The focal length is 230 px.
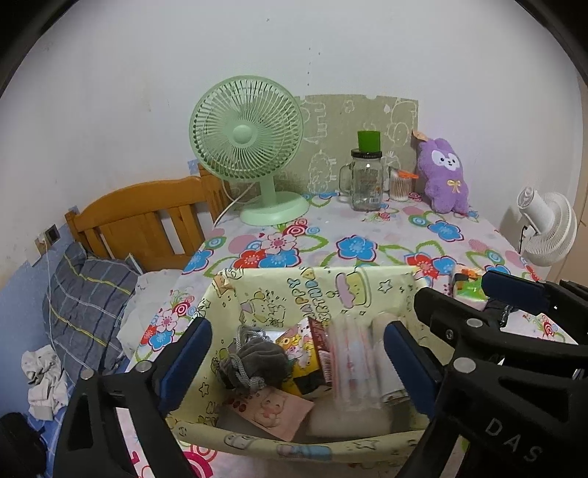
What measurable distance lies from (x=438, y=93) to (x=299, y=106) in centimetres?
39.9

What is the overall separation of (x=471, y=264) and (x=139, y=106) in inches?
37.39

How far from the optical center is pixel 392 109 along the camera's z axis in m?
0.47

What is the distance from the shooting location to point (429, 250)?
1.163 feet

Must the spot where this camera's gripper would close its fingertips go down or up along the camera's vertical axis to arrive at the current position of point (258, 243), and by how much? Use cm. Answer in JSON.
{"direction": "up", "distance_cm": 6.0}

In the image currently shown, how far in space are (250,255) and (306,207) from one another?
20.3cm

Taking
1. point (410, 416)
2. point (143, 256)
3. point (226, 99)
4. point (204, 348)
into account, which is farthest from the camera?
point (143, 256)

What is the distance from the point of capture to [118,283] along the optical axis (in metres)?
0.62

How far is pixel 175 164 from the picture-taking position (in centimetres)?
58.4

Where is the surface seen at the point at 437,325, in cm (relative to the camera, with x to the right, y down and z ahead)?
(5.8, 2.8, 7.7)

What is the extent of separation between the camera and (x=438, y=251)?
0.35 m

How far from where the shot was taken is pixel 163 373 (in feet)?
0.21

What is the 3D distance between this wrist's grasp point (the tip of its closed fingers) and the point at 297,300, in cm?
8.2

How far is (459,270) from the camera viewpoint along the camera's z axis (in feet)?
0.89

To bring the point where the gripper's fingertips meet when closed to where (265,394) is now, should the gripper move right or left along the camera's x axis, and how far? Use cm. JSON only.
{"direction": "left", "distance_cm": 2.7}

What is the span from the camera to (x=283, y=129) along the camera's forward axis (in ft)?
1.15

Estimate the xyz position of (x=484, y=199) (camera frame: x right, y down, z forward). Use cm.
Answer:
(65.1, -19.8, 56.2)

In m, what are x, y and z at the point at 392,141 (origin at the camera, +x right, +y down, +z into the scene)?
(0.261, -0.315, 0.518)

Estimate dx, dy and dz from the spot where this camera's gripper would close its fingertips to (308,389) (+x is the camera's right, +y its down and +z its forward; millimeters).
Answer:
(10, 71, 29)

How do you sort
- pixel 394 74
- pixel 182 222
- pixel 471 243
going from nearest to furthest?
1. pixel 471 243
2. pixel 394 74
3. pixel 182 222

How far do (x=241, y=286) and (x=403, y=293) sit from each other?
155mm

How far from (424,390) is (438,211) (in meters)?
0.53

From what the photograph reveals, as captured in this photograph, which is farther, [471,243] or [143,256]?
[143,256]

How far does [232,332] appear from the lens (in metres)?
0.21

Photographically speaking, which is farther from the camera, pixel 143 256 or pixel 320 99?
pixel 143 256

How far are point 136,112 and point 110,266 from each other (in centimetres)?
57.7

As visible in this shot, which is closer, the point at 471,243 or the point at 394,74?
the point at 471,243
